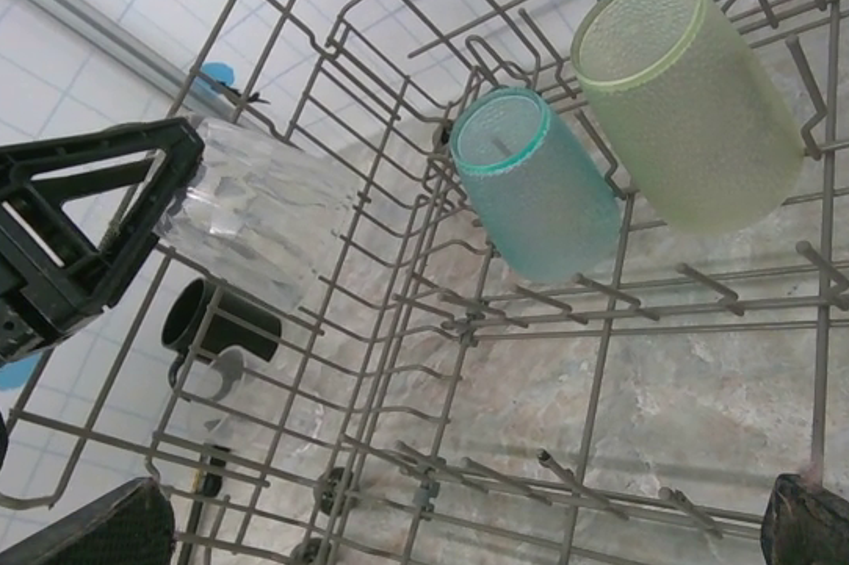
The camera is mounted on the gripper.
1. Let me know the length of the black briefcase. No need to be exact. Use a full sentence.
I can't find the black briefcase in this picture.
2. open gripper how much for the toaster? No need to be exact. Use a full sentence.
I can't tell, because I don't see any toaster.
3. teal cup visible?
Yes
